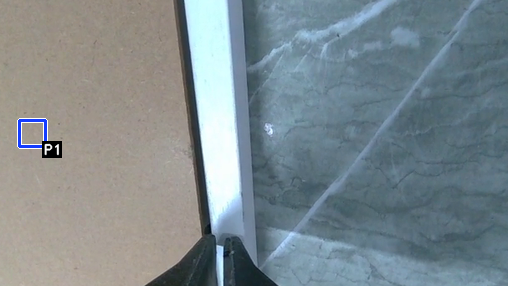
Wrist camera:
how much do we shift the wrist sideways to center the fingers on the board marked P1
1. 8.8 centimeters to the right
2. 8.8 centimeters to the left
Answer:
2.
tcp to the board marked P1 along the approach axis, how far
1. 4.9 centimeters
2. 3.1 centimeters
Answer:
1.
